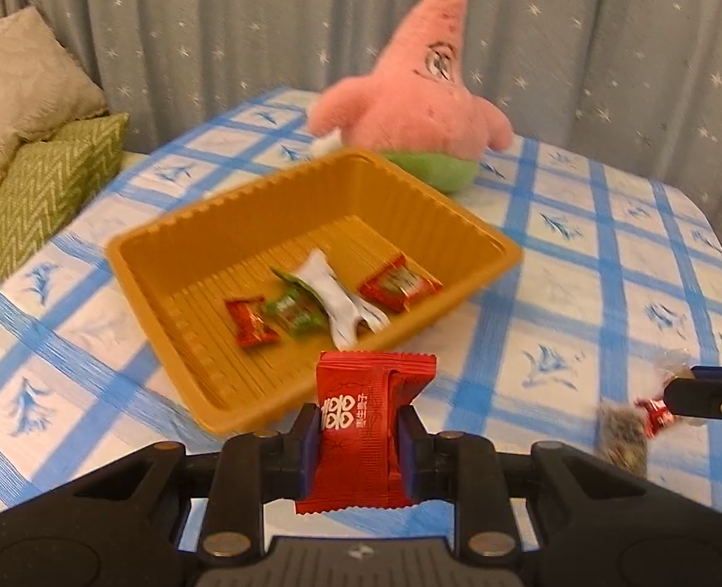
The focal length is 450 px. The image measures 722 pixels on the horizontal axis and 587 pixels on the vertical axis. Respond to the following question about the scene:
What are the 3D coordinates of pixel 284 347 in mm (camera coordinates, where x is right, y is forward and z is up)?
(-59, 344, -41)

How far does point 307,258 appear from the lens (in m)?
0.421

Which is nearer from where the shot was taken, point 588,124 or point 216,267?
point 216,267

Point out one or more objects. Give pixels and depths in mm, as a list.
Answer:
- small red sweet (654, 413): 299 mm
- red snack packet (366, 430): 142 mm
- grey starred curtain (615, 42): 599 mm
- dark speckled packet (624, 442): 269 mm
- orange tray (178, 248): 365 mm

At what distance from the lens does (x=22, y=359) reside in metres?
0.308

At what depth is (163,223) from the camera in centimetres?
35.0

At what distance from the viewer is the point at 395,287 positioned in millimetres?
360

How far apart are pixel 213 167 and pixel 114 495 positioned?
1.750ft

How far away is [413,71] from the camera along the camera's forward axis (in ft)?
1.428

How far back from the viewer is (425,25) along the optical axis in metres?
0.429

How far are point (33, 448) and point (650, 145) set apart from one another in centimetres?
95.1

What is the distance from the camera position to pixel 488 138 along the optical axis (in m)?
0.499

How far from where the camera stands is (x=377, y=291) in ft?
1.219

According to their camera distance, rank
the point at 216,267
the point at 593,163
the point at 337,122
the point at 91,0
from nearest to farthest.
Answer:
the point at 216,267
the point at 337,122
the point at 593,163
the point at 91,0

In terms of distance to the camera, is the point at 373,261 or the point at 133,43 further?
the point at 133,43

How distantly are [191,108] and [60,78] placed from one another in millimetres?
408

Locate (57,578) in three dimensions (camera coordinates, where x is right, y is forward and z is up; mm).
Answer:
(-42, 43, -39)

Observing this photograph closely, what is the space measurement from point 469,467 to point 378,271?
30.7 centimetres
